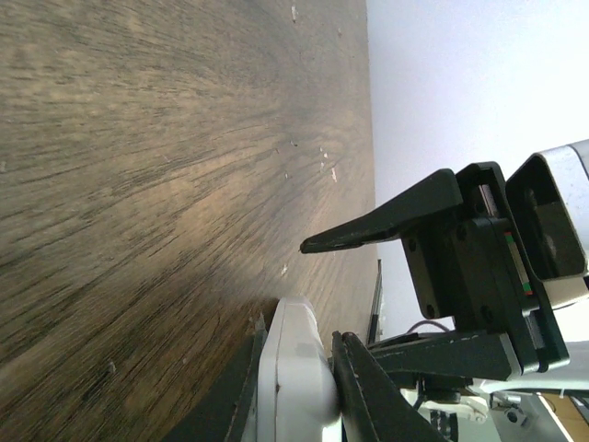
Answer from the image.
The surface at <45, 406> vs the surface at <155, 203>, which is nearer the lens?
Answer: the surface at <45, 406>
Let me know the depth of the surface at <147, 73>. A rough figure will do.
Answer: 4 inches
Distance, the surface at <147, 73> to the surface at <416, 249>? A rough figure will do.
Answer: 7 inches
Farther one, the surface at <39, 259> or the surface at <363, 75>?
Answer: the surface at <363, 75>
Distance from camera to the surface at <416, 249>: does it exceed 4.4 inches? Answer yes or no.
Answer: yes
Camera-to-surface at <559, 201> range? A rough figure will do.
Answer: 5 inches
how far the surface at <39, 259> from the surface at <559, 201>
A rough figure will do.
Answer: 6 inches
